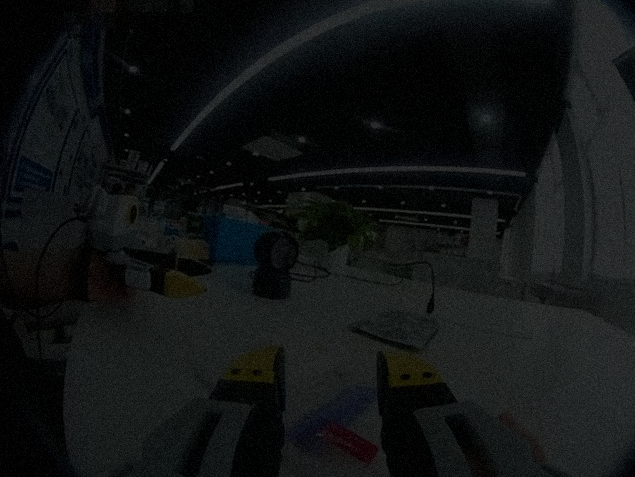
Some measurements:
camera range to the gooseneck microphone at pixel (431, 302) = 0.45 m
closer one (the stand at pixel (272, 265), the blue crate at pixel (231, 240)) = the stand
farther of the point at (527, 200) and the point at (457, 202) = the point at (457, 202)
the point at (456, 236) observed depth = 4.55 m
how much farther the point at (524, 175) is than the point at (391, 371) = 2.50 m
